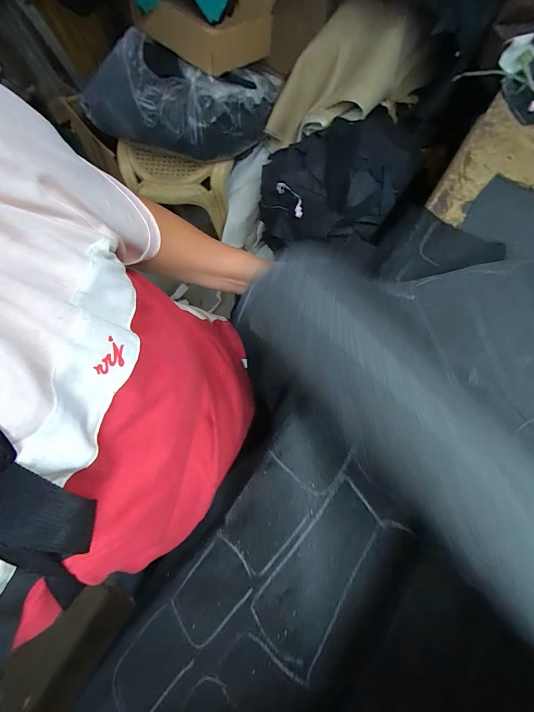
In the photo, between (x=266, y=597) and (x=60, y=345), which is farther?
(x=266, y=597)

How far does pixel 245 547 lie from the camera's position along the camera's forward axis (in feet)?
1.08

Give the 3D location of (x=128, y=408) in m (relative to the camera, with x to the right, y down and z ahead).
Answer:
(-0.100, 0.038, 0.226)

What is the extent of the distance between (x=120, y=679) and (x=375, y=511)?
13.45 inches

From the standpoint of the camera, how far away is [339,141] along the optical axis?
2.199ft

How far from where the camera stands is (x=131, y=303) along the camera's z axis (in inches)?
8.94

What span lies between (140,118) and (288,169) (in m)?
0.40

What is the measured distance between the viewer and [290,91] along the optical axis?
75.9 centimetres

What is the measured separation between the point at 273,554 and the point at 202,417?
154 millimetres

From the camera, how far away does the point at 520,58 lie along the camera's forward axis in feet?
1.60

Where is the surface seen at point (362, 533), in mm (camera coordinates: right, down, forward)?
(97, 180, 316)

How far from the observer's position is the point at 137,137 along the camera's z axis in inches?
31.43

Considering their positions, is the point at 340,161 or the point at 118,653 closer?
the point at 118,653

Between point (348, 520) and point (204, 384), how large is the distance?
198 millimetres

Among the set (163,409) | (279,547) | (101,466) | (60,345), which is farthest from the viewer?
(279,547)

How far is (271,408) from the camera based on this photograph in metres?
0.35

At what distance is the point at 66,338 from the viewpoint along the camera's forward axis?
0.575ft

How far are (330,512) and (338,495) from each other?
0.68 inches

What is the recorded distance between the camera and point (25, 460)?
16.9 centimetres

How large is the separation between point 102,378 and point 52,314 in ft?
0.17

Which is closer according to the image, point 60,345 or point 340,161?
point 60,345

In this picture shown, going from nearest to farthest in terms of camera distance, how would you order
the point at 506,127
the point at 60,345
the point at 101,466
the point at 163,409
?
the point at 60,345
the point at 101,466
the point at 163,409
the point at 506,127

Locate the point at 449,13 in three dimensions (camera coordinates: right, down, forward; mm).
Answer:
(361, -677, 615)
